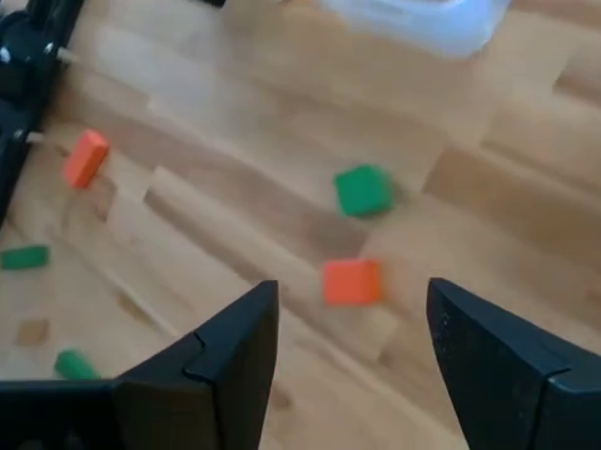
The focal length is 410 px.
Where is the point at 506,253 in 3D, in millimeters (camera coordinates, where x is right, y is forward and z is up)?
(132, 254, -18)

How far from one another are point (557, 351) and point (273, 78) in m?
0.332

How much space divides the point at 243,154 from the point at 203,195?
0.184 ft

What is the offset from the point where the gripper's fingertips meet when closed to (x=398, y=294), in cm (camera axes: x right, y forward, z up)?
(5.5, 17.7, -3.1)

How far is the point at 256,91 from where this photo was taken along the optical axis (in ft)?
1.187

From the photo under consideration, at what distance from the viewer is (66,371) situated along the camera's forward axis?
0.440 m

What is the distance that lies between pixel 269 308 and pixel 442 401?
227mm

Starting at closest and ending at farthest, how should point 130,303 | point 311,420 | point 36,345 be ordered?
point 311,420
point 130,303
point 36,345

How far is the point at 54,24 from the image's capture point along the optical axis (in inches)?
19.43

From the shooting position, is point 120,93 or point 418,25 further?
point 120,93

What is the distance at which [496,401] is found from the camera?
0.236ft

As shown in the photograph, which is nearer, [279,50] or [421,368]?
[421,368]

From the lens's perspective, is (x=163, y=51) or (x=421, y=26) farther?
(x=163, y=51)

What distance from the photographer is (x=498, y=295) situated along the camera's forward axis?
0.833 feet

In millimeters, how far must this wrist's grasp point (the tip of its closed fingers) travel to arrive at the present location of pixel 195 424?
64

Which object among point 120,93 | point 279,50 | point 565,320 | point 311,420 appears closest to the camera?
point 565,320

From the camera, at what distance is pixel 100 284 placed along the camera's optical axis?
1.445 ft

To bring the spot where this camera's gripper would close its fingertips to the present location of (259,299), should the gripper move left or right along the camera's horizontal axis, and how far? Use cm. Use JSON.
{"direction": "left", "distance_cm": 2.4}

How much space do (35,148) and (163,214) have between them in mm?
246

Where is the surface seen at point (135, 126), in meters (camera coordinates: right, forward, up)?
(-0.172, 0.433, 0.103)

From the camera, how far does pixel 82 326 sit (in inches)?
17.69

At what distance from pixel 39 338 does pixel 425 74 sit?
0.500m

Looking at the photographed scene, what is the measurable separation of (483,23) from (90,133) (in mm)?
399

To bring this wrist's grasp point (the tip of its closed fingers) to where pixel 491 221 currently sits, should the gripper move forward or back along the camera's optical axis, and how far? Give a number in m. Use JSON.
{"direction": "forward", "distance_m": 0.151}

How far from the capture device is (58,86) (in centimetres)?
50.9

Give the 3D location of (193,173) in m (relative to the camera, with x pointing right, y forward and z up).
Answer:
(-0.101, 0.389, 0.049)

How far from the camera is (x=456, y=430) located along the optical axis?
10.21 inches
